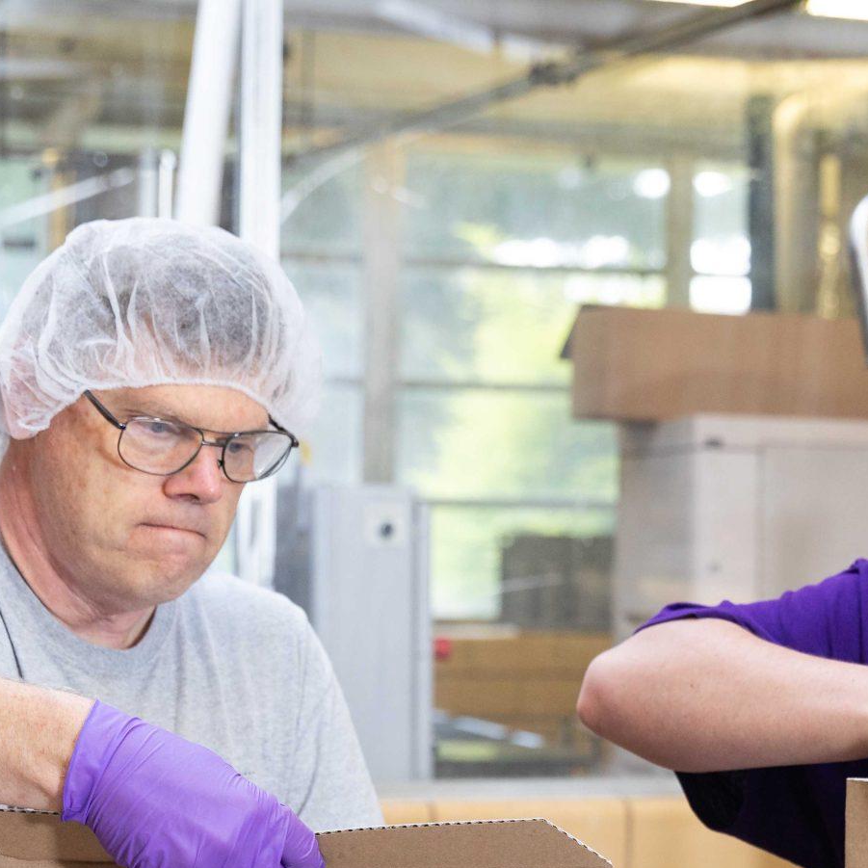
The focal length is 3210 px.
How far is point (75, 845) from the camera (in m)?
1.90
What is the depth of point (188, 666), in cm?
236.9
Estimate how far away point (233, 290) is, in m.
2.27
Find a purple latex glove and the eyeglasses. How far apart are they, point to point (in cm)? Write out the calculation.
Purple latex glove: pixel (183, 817), depth ≈ 184.3 cm
Eyeglasses: pixel (188, 442), depth ≈ 225.5 cm
Offset in the image plane ≈ 27.2 cm
Depth offset = 225.5 - 184.3 = 41.2 cm
Total distance = sqrt(offset in the image plane^2 + depth offset^2) = sqrt(27.2^2 + 41.2^2) = 49.4 cm
